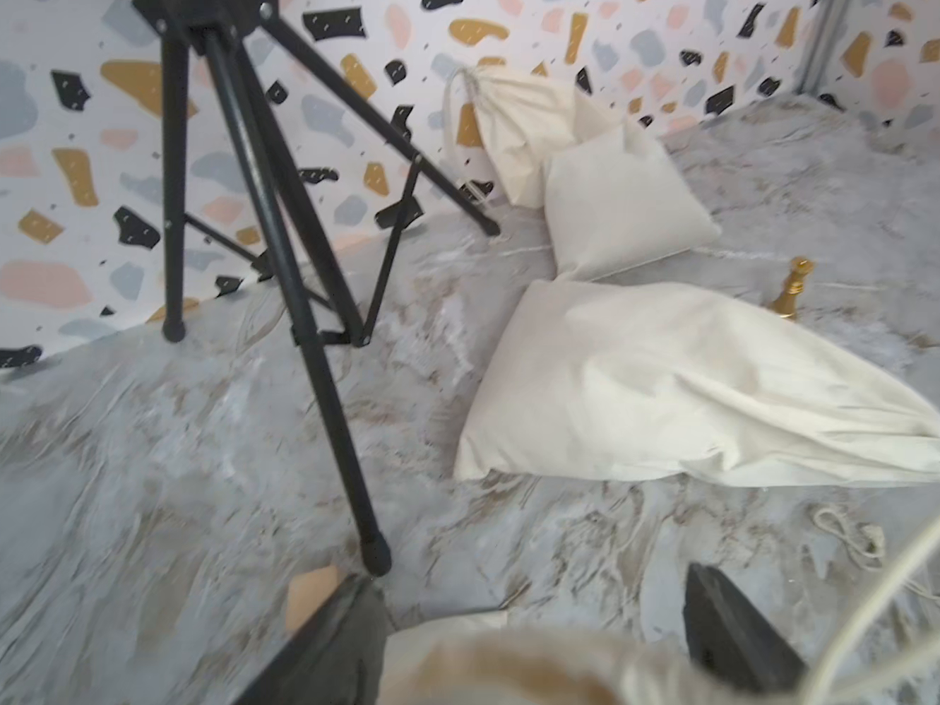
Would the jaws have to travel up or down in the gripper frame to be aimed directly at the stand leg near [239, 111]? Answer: Shift up.
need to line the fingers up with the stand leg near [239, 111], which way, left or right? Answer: Left.
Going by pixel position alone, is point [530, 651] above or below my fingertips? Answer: Point [530, 651] appears below the fingertips in the photo.
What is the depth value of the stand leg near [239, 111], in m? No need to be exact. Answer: Its depth is about 0.23 m.
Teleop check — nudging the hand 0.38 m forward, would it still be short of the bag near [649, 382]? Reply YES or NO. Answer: NO.
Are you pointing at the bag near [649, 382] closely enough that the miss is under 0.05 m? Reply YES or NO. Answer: NO.
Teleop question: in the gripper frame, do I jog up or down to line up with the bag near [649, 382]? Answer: You'd move down.
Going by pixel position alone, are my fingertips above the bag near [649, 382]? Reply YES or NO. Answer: NO.
